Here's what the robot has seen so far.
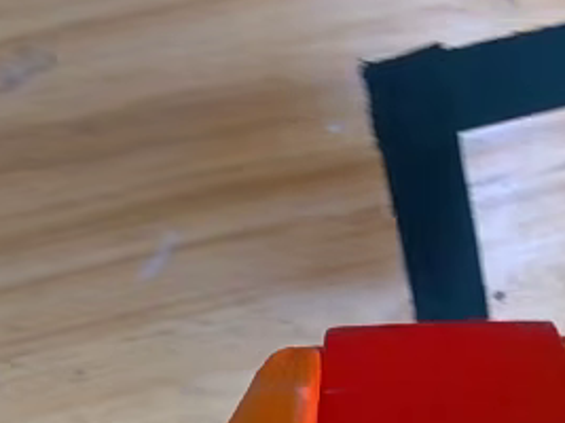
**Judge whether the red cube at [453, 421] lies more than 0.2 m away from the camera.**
No.

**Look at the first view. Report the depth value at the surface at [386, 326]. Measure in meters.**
0.136 m.

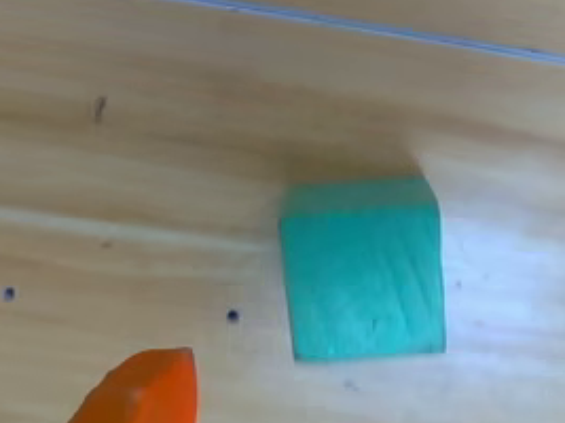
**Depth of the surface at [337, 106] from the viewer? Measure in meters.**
0.242 m.

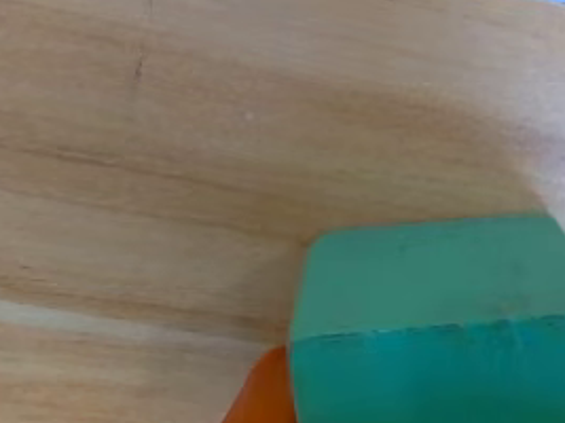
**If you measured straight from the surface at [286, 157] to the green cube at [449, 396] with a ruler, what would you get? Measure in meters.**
0.050 m.

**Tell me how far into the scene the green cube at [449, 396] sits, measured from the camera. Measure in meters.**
0.104 m.

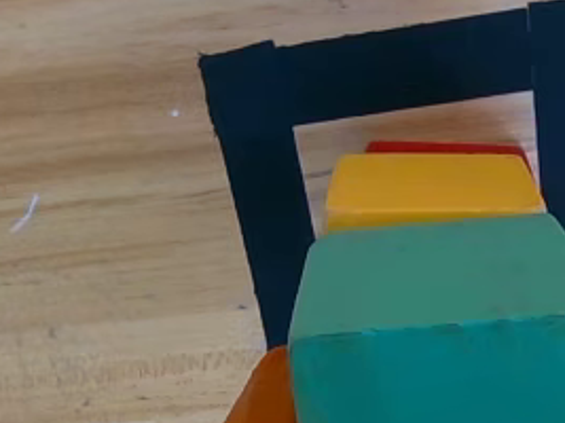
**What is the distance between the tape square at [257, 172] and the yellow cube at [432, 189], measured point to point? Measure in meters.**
0.079 m.

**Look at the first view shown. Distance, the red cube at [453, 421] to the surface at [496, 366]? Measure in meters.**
0.015 m.

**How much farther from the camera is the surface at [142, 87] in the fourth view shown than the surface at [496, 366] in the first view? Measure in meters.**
0.105 m.

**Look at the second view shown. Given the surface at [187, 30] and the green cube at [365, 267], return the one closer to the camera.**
The green cube at [365, 267].

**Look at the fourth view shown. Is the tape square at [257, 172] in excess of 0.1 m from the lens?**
Yes.

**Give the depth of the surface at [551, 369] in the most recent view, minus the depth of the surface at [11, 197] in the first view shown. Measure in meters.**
-0.106 m.

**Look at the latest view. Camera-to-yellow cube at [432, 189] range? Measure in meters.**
0.157 m.

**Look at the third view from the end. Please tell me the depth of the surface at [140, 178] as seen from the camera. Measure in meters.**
0.251 m.

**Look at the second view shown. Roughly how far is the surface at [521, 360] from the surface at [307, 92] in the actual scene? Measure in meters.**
0.106 m.

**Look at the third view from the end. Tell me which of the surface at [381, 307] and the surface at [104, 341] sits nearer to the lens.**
The surface at [381, 307].

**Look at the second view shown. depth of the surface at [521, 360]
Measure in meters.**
0.255 m.

